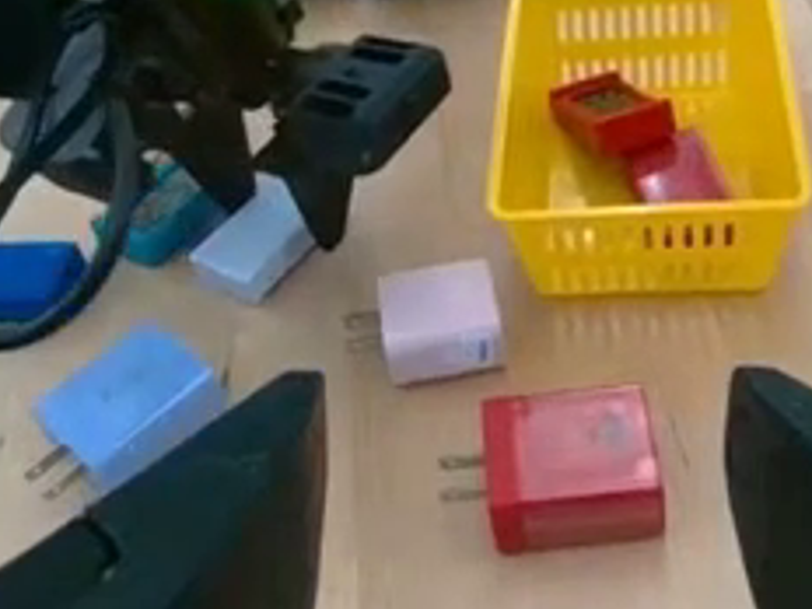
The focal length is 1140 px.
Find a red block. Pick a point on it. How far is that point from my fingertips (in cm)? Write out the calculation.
Where the fingertips would meet: at (543, 421), depth ≈ 10.9 cm
Red block: at (572, 477), depth ≈ 35.4 cm
Forward = object depth − fingertip depth = 35.4 − 10.9 = 24.5 cm
Right of the fingertips ≈ 3.3 cm
Down from the fingertips ≈ 5.9 cm
Straight-line distance = √(forward² + right² + down²) = √(24.5² + 3.3² + 5.9²) = 25.4 cm
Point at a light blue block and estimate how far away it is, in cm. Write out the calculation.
Pixel: (138, 397)
Edges: (72, 450), (195, 357)
Size in the image = √((195 − 72)² + (450 − 357)²) = 154 px
Physical size ≈ 5.3 cm
Distance from the camera = focal length × physical size ÷ size in the image = 1140 × 5.3 ÷ 154 = 39.2 cm
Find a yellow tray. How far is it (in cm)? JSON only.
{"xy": [673, 29], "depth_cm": 50.3}
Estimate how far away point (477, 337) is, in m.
0.41
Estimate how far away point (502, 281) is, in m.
0.46
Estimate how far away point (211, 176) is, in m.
0.48
